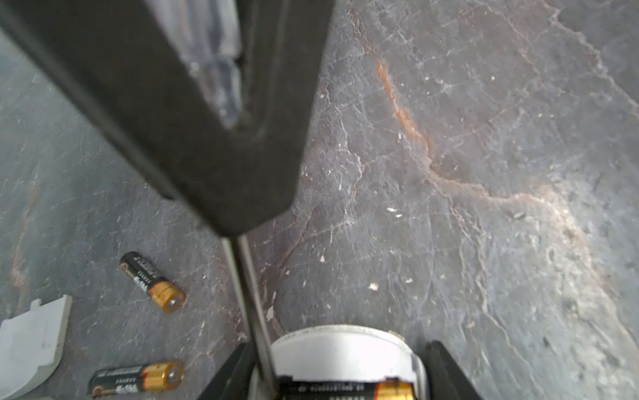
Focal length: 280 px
- Please give distance of the point at (225,370) from the white remote control at pixel (337,338). Use centimeters. Number only.
= 3.5
- Find the distance between the white remote control at pixel (337,338) and the camera. Use centimeters. Number only.
= 9.3
- camera to the point at (17,374) distance pls
Use centimeters. Number only.
= 15.8
- Estimate the camera's range to the point at (334,71). Use centimeters. Number only.
= 16.6
- Tell me the distance from the viewpoint to the point at (225,370). Use centimeters. Number only.
= 8.0
- Estimate the distance that separates the point at (17,374) and the point at (549,226). Use centimeters. Number only.
= 26.3
- Which has the larger distance to the camera, the point at (549,226) or the point at (101,173)?
= point at (101,173)
- Tell me the distance from the viewpoint to the point at (489,99). Use centimeters. Number only.
= 12.4
